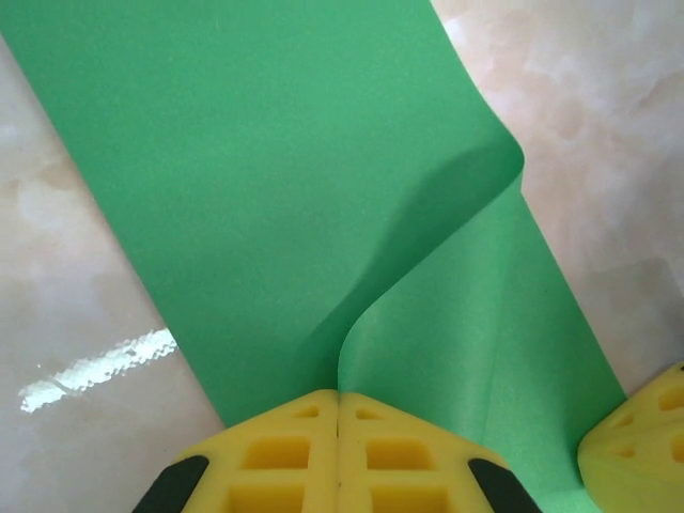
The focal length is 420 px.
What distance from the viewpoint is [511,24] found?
0.380 ft

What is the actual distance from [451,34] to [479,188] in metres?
0.042

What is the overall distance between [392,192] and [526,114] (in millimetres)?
46

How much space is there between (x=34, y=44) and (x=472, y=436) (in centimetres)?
13.3

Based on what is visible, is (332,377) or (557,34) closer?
(332,377)

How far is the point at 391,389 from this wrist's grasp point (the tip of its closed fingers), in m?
0.014

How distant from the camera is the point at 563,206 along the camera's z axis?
115 mm

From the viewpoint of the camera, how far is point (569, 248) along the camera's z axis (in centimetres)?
11.5

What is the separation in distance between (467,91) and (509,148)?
19mm

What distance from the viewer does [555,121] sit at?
0.117 m

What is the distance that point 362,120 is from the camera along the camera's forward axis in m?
0.104

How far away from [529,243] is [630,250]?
0.113ft

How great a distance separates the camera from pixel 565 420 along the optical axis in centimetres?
11.0

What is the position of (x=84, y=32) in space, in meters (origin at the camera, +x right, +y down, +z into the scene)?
(-0.055, -0.050, 0.091)

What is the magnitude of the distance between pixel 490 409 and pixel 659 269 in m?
0.068

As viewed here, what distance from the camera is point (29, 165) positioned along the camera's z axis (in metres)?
0.087

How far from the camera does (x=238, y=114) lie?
0.097 meters

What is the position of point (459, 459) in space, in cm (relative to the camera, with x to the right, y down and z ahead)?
(1.9, 3.1, 6.4)

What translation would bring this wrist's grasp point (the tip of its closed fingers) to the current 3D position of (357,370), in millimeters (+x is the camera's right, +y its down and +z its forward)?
(4, -9, 2)

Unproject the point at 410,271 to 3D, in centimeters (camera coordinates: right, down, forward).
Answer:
(1.8, 0.3, 10.1)

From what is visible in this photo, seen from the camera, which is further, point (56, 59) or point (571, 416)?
point (571, 416)

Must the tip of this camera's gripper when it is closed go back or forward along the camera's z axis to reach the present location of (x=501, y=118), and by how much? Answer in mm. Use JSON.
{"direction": "forward", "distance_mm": 19}

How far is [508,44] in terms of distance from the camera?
115 millimetres

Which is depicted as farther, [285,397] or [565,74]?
[565,74]

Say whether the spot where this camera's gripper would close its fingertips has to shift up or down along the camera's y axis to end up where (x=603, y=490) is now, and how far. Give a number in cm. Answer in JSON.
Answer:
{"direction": "down", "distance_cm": 2.1}
